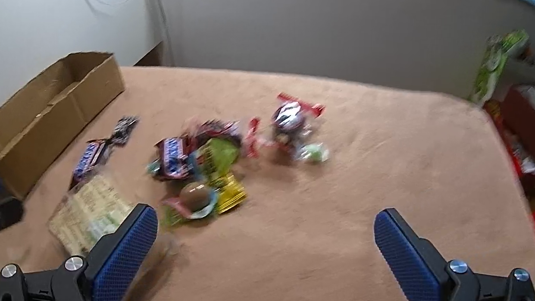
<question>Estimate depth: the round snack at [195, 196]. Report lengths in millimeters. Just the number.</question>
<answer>219</answer>
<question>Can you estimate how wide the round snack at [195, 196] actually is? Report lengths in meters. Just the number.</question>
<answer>0.025</answer>
